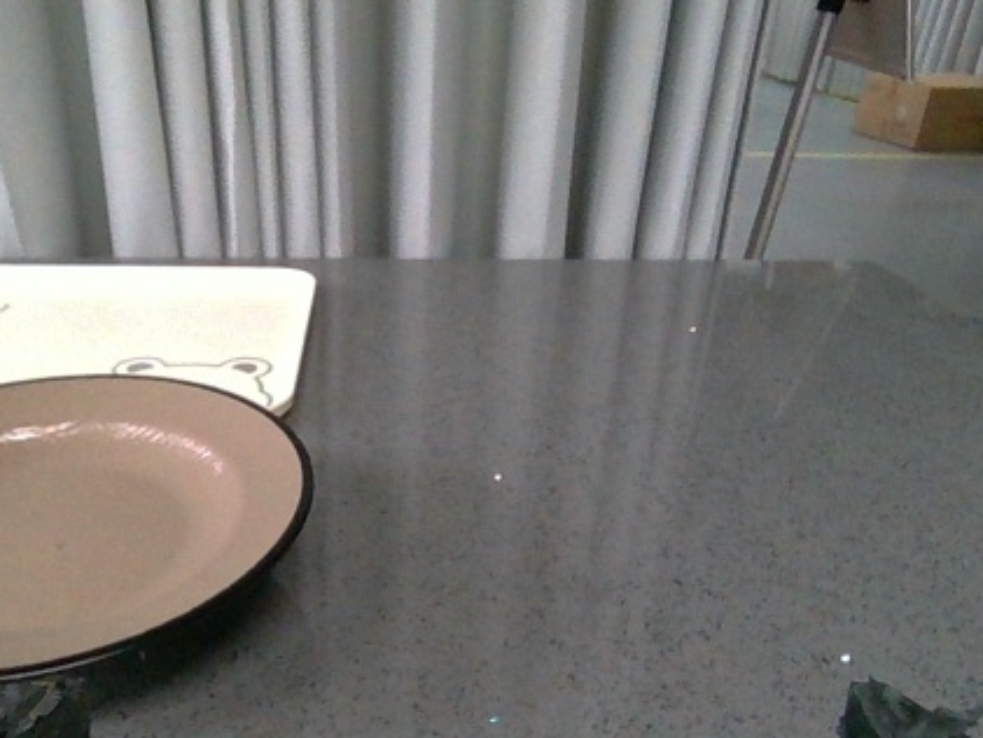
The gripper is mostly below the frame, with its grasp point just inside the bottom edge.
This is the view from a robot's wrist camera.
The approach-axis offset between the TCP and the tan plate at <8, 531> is 26 centimeters.
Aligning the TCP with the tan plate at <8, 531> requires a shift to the left.
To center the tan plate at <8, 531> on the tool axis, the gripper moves 16 centimeters to the left and 14 centimeters down.
